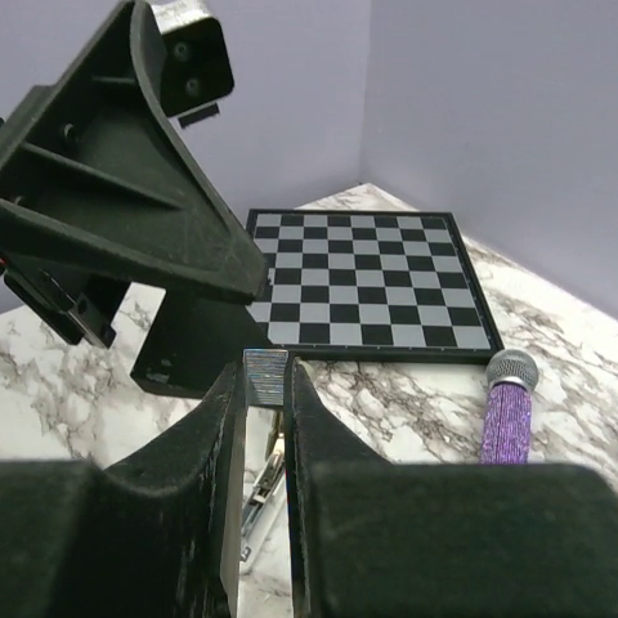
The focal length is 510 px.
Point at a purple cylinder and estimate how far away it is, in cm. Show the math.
Pixel: (506, 437)
Edges: (484, 422), (529, 424)
Apparent size = √((529 − 484)² + (424 − 422)²) = 45 px
Physical size ≈ 3.9 cm
Depth = focal length × physical size / apparent size = 510 × 3.9 / 45 = 44.2 cm
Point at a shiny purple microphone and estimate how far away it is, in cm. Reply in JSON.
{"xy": [511, 372], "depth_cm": 50.2}
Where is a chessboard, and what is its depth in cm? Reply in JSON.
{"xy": [368, 286], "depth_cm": 64.7}
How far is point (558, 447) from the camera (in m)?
0.486
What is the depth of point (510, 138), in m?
0.668
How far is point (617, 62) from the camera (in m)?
0.534
